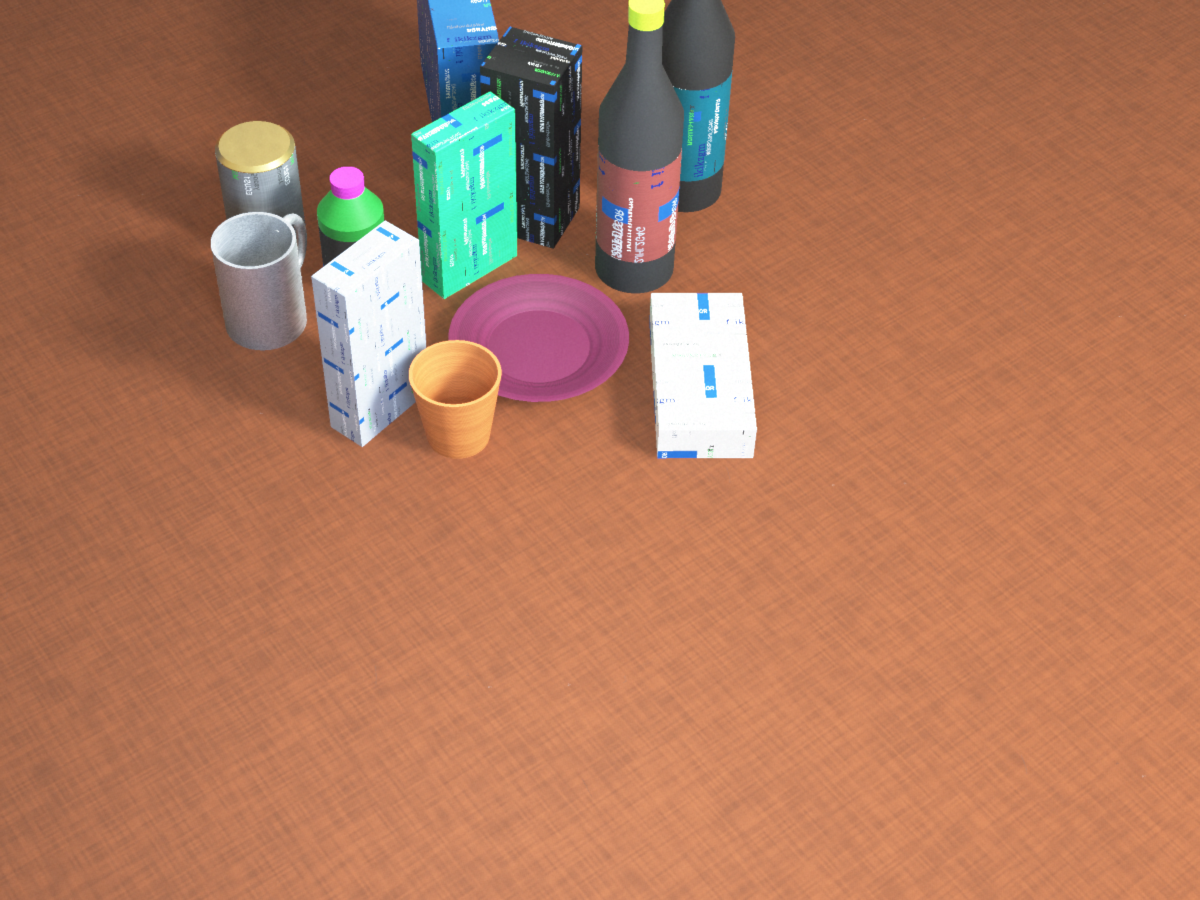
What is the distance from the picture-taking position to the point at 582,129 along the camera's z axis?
6.371 ft

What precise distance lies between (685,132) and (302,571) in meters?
0.569

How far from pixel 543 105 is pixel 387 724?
0.588 meters

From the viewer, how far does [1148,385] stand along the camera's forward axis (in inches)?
67.49

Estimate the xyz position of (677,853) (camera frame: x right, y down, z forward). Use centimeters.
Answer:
(5.7, 29.9, 138.5)

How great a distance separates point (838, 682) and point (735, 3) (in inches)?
35.99

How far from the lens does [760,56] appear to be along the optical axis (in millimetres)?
2031

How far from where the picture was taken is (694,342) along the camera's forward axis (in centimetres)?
168.5

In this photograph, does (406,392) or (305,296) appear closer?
(406,392)

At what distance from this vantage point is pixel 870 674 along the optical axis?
149.5 centimetres

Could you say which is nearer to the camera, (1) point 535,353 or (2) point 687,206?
(1) point 535,353

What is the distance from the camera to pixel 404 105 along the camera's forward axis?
1962 millimetres

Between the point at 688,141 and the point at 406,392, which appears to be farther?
the point at 688,141

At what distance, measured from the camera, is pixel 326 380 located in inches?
63.46

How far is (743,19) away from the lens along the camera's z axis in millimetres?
2075

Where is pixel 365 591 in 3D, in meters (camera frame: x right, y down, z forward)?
(-0.193, 0.116, 1.540)

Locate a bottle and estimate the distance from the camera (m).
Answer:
[639, 163], 1.662 m

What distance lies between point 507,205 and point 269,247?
0.224 m
